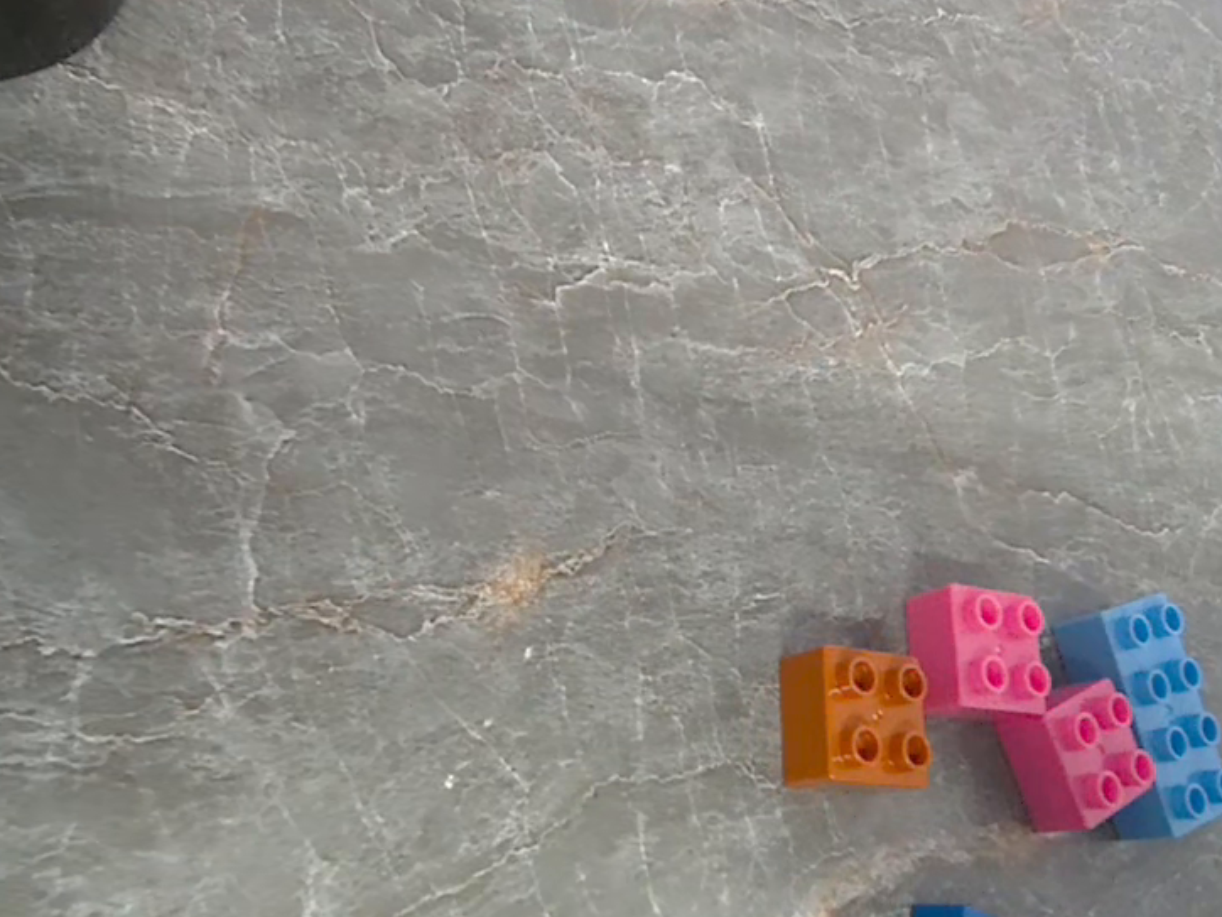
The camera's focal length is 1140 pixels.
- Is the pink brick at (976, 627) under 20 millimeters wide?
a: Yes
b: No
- b: No
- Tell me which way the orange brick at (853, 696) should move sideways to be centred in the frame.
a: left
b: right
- a: left
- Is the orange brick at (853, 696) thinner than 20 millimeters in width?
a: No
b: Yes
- a: No
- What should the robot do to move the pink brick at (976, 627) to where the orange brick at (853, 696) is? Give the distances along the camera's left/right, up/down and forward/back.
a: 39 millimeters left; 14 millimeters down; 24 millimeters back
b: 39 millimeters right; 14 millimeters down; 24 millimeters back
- a: 39 millimeters left; 14 millimeters down; 24 millimeters back
